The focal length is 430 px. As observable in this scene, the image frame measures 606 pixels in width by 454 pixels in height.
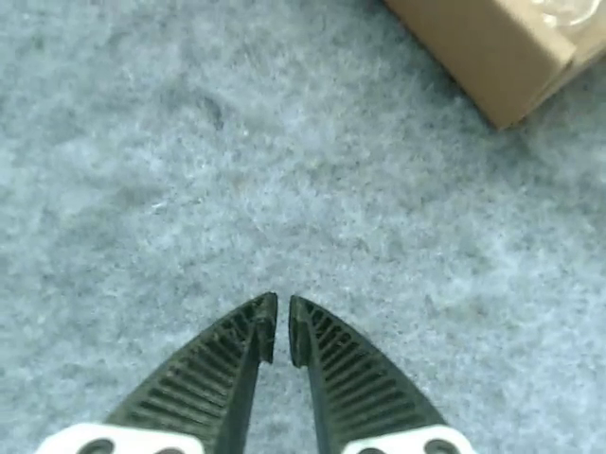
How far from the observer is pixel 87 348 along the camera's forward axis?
0.14 metres

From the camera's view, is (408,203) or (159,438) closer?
(159,438)

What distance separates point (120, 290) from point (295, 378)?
0.06 m

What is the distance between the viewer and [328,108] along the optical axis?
147mm

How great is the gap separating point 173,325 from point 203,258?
23 mm

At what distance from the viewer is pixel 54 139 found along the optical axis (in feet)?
0.49

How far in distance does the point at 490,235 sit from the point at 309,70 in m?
0.08

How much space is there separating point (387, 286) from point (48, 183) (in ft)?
0.40

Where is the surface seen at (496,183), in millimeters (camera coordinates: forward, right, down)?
(140, 60, -14)

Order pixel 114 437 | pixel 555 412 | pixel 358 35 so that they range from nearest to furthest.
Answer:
1. pixel 114 437
2. pixel 555 412
3. pixel 358 35

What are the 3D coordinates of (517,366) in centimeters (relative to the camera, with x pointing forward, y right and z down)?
(13.1, 6.2, 4.3)

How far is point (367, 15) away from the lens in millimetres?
151

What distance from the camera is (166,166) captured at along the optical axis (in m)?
0.15

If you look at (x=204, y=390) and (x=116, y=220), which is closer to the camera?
(x=204, y=390)

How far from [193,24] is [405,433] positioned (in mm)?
148

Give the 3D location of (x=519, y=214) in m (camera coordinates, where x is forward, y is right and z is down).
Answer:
(0.138, 0.066, -0.004)

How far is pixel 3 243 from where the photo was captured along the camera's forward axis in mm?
145

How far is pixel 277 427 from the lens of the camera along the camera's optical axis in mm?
132

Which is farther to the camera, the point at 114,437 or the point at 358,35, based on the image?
the point at 358,35

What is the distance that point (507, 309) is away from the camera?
0.439 ft

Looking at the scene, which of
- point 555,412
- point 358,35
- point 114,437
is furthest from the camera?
point 358,35

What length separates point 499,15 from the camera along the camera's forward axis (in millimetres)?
107

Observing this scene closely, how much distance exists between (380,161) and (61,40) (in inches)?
4.93
